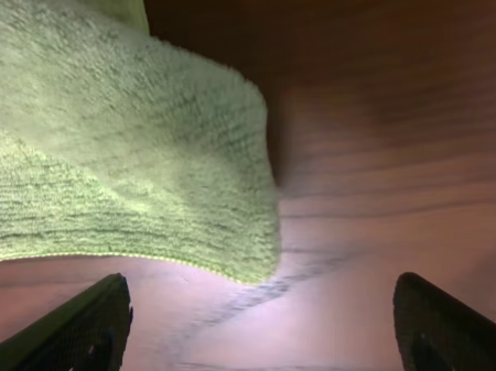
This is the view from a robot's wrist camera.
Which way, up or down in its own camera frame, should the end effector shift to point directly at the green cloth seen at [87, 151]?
up
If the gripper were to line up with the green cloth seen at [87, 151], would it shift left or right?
left
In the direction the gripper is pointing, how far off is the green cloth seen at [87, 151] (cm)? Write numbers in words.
three centimetres
